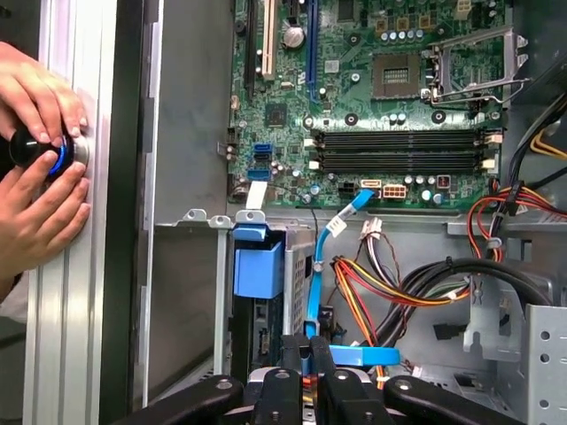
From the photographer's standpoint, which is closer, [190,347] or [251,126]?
[190,347]

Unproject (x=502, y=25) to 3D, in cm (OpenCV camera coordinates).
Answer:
(18.4, -16.1, 29.1)

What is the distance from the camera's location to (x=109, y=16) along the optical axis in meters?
0.41

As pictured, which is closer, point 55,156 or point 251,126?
point 251,126

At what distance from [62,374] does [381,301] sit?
383 millimetres

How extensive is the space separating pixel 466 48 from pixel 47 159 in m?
0.43

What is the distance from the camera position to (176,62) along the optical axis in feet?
0.87

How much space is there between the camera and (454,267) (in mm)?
261

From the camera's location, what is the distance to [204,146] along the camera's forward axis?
310 millimetres

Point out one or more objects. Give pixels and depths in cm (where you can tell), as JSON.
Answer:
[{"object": "disk", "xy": [261, 330], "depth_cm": 19.7}, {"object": "light blue flat cable", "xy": [354, 357]}]

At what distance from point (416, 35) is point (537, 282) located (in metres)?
0.23

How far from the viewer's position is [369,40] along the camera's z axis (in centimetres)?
32.0

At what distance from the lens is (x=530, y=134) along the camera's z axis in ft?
0.90

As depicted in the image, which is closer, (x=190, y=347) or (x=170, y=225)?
(x=170, y=225)

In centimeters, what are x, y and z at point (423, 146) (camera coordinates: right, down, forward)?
(12.0, -6.1, 30.1)

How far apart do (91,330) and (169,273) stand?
22.4cm

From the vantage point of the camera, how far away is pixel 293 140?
1.101 feet

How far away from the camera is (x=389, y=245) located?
12.56 inches
